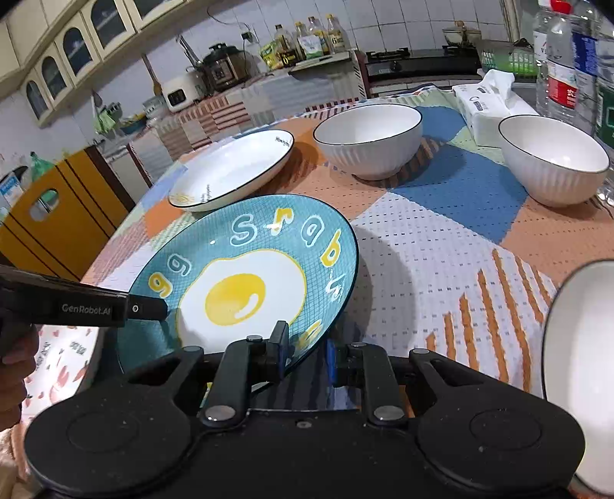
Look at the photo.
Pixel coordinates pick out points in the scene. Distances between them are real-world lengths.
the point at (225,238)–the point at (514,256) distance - 24.8 centimeters
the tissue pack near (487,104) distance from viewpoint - 28.4 centimeters
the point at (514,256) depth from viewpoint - 19.1 centimeters
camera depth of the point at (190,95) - 130.4 centimeters
